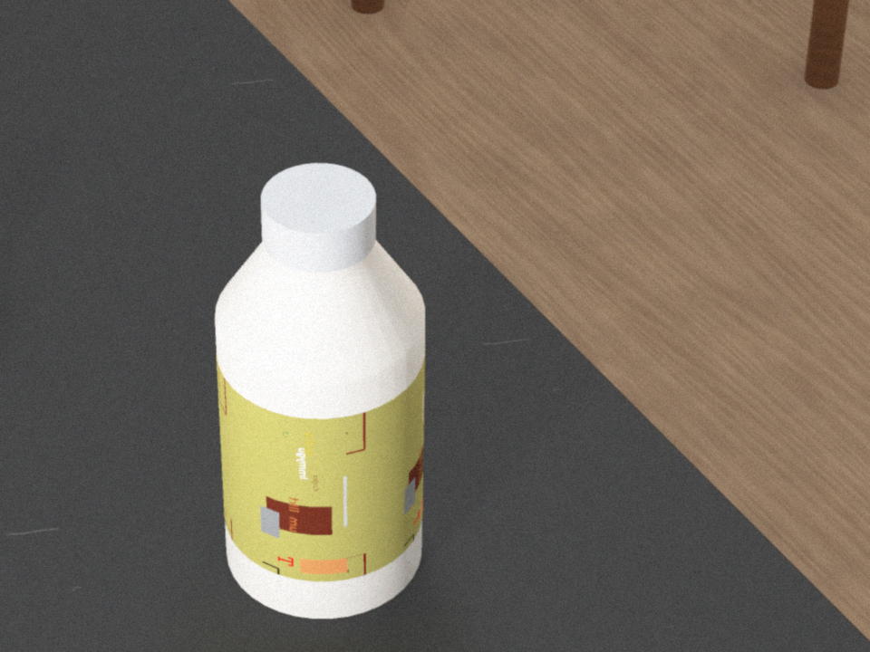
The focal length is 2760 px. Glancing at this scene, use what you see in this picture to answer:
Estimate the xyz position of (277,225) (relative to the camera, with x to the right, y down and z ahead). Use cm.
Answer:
(-4.1, -2.6, 71.1)

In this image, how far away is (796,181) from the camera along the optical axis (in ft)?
6.94

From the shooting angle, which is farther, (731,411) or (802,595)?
(731,411)

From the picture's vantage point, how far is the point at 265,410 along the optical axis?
73.4 cm

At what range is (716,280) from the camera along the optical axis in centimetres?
202.3

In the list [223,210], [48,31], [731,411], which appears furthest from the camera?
[731,411]

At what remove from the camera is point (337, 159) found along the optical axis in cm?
94.5

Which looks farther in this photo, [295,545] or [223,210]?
[223,210]

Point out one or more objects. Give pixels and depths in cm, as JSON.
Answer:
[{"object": "bottle", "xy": [321, 403], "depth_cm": 72.8}]

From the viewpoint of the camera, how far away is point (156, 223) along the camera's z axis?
0.92 metres

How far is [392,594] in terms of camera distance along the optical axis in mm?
786

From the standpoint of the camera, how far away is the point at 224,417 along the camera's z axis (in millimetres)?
755

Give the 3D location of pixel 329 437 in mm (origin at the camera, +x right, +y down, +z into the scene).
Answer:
(-28, 30, 736)

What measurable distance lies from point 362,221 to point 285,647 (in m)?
0.13

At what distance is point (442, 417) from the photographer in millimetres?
846

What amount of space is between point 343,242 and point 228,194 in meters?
0.22

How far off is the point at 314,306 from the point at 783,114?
4.930ft

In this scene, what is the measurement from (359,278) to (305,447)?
0.164 ft
